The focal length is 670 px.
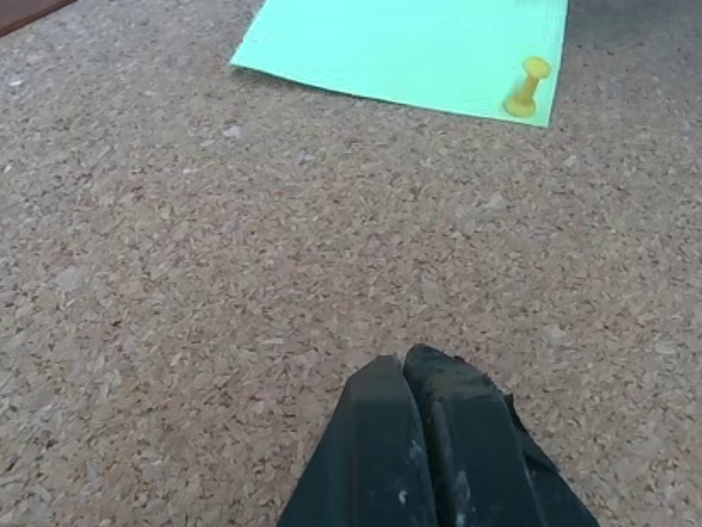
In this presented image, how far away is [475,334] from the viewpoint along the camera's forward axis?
4.48 inches

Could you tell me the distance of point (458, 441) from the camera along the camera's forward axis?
0.235 feet

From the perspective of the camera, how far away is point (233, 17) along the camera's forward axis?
0.20 metres

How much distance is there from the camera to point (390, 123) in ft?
0.52

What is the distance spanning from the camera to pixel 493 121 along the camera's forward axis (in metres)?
0.16

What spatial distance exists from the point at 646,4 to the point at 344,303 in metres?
0.16

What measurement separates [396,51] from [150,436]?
126 millimetres

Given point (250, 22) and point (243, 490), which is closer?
point (243, 490)

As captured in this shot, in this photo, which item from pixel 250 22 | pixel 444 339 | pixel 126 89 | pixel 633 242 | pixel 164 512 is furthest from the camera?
pixel 250 22

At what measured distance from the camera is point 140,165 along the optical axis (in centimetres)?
14.3

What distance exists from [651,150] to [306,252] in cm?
8.7

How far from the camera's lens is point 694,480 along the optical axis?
9.6cm

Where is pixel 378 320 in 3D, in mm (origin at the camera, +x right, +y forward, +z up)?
(5, 115, -10)

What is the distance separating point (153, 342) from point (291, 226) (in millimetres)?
36

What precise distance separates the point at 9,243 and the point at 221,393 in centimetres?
5.4

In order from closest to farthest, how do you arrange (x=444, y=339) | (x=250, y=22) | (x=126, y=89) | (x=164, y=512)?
(x=164, y=512), (x=444, y=339), (x=126, y=89), (x=250, y=22)

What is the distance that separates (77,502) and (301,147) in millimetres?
89

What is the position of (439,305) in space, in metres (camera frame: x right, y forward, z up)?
(0.015, 0.118, -0.008)

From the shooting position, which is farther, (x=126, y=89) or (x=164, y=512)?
(x=126, y=89)

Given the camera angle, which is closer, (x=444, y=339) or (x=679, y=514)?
(x=679, y=514)

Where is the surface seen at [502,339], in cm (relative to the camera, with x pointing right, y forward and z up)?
(2.6, 11.3, -1.3)

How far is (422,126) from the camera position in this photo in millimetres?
158

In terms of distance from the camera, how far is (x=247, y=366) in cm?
10.7
